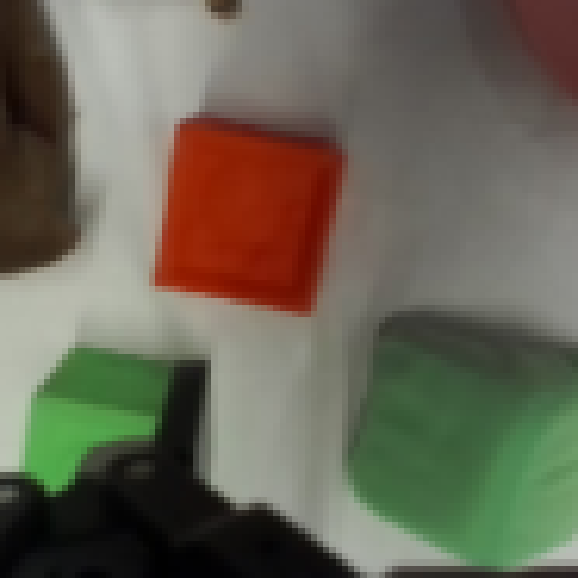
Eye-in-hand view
- Check whether the distance from the camera to the surface at x=245, y=170 is below 40 centimetres. Answer yes or no.
- yes
- Check whether the distance from the camera to the small bright green cube near x=102, y=413 is below 60 centimetres. Answer yes or no.
- yes
- Check whether the distance from the camera to the pale green wedge-shaped block near x=481, y=438 is below 60 centimetres. Answer yes or no.
- yes
- Check whether the distance from the camera to the red cube near x=251, y=214 is below 20 centimetres. Answer yes or no.
- no
- Check whether the distance from the camera to the surface at x=574, y=487 is below 70 centimetres. Answer yes or no.
- yes
